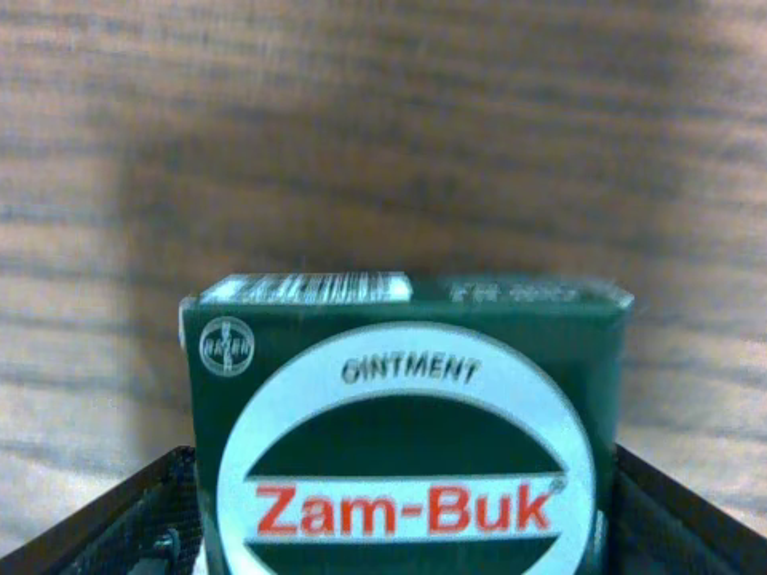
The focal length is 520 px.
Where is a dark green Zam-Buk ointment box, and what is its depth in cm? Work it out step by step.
Pixel: (405, 396)
Endpoints: (195, 424), (614, 424)
Size in the image = 614 - 195 = 419 px
Real size: about 6.1 cm
Depth = focal length * real size / size in the image = 520 * 6.1 / 419 = 7.6 cm
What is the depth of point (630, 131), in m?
0.097
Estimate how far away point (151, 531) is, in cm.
7.6
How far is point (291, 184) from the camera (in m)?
0.097
